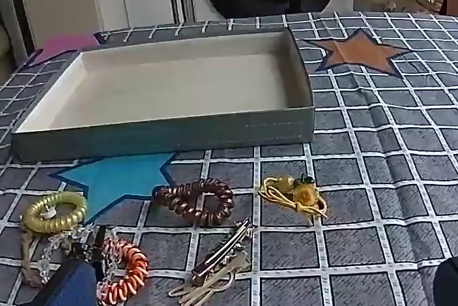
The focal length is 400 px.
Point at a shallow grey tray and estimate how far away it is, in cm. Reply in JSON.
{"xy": [239, 89], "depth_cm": 44.5}
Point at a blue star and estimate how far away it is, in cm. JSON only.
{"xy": [109, 180], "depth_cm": 33.0}
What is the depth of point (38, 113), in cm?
39.7
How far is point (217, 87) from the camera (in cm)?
45.1
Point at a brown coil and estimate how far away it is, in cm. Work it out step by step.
Location: (177, 198)
Edge pixels: (169, 208), (233, 198)
Size in the image = sqrt((233 - 169)^2 + (208 - 198)^2) = 65 px
True size: about 4.7 cm
Depth = focal length * true size / size in the image = 400 * 4.7 / 65 = 28.9 cm
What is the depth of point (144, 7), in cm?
144.1
